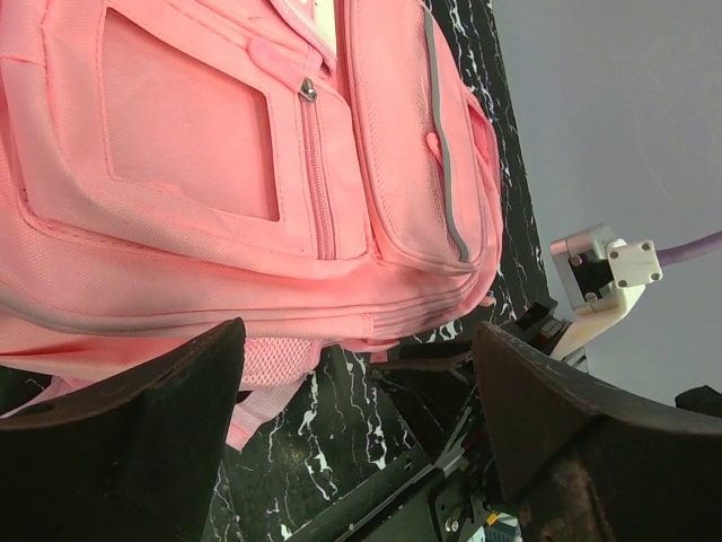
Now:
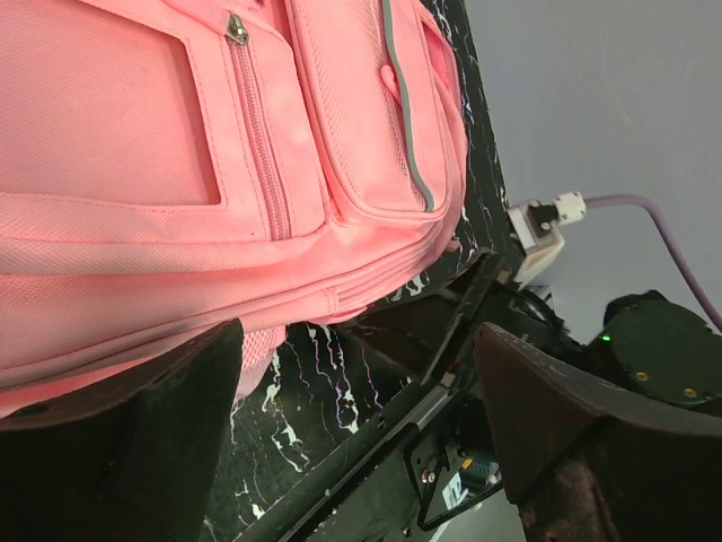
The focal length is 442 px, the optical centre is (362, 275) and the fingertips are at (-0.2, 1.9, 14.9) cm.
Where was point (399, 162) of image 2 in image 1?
[437, 214]
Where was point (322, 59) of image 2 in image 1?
[375, 120]
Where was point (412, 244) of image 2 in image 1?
[446, 291]
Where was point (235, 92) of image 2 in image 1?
[301, 136]
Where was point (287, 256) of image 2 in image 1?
[330, 275]
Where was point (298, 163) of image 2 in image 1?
[347, 199]
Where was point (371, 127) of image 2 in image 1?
[414, 181]
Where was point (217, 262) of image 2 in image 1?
[271, 267]
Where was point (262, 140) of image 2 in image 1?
[318, 177]
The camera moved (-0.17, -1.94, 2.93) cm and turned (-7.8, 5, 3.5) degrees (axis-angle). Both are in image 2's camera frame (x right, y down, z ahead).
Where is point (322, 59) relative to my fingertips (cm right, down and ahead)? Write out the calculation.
Same point in image 1: (375, 120)
Lens distortion: small, but there's too little parallax to triangulate reliably
Estimated depth ≈ 21.7 cm
Right of the camera = (x - centre x) * depth / focal length = (322 - 362) * 21.7 / 442 = -2.0 cm
Down from the camera = (y - centre y) * depth / focal length = (59 - 275) * 21.7 / 442 = -10.6 cm
Offset = (right, down, depth) - fingertips = (-2.0, -10.6, 21.7) - (-0.2, 1.9, 14.9) = (-1.8, -12.5, 6.8) cm
Between the fingers? no
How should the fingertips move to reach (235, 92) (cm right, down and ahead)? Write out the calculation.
Same point in image 1: (301, 136)
Lens distortion: too large to triangulate
Estimated depth ≈ 17.4 cm
Right of the camera = (x - centre x) * depth / focal length = (235 - 362) * 17.4 / 442 = -5.0 cm
Down from the camera = (y - centre y) * depth / focal length = (92 - 275) * 17.4 / 442 = -7.2 cm
Offset = (right, down, depth) - fingertips = (-5.0, -7.2, 17.4) - (-0.2, 1.9, 14.9) = (-4.8, -9.1, 2.5) cm
Between the fingers? no
